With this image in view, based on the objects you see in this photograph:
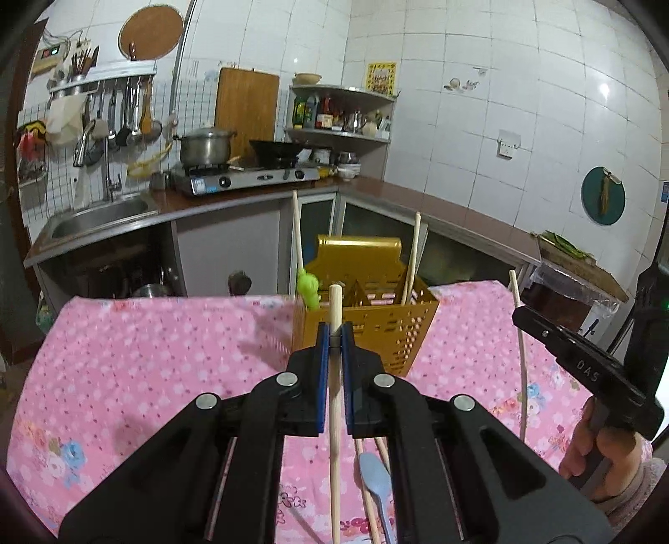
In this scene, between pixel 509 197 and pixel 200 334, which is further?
pixel 509 197

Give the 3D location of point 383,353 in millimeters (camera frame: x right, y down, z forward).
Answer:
(58, 102, 289)

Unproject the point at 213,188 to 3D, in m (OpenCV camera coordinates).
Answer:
(-0.479, -0.308, 0.910)

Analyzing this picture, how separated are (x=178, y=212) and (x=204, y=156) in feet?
1.050

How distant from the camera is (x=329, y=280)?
1.013 feet

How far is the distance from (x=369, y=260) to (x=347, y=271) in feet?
0.097

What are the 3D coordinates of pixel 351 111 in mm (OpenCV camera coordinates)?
(116, -1074, 1564)

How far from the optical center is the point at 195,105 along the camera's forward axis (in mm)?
1063

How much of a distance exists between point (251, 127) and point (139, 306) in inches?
55.12

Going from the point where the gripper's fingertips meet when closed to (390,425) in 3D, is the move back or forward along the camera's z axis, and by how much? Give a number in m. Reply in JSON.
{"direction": "back", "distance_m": 0.071}

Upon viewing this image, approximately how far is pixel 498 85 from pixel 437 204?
919 millimetres

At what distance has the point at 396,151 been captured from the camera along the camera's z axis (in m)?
1.680

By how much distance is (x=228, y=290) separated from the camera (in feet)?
3.852

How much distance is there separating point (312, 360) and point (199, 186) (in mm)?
990

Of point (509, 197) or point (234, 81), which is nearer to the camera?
point (234, 81)

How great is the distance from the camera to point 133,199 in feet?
2.880

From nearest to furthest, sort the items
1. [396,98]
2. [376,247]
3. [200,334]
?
[376,247], [200,334], [396,98]

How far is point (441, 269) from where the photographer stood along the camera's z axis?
3.884ft

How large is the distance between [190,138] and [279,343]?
0.987 m

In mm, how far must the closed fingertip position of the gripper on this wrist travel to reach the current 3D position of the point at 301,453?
180

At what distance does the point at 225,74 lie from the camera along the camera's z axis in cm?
107.5

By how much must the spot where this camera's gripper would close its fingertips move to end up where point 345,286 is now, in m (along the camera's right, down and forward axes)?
(0.015, -0.010, 0.190)

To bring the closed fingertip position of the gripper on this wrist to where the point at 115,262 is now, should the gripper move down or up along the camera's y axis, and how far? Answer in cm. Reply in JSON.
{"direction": "up", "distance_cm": 5.2}

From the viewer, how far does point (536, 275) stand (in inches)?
35.34

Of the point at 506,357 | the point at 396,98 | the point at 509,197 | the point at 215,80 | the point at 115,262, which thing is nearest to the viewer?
the point at 506,357

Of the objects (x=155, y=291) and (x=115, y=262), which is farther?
(x=155, y=291)

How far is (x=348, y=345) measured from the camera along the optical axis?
3.89 inches
